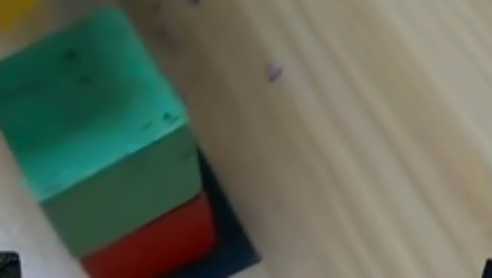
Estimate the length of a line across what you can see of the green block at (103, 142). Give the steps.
True span ≈ 5.4 cm
Edges: (48, 36), (146, 223)
Apparent span = √((146 − 48)² + (223 − 36)²) = 211 px
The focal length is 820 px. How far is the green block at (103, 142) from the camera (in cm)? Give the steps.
Distance from the camera = focal length × true span / apparent span = 820 × 5.4 / 211 = 21.0 cm
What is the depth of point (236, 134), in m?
0.28
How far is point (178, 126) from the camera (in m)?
0.19
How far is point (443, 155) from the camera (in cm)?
26.5
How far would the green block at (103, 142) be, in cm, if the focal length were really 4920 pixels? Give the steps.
Distance from the camera = focal length × true span / apparent span = 4920 × 5.4 / 211 = 125.9 cm
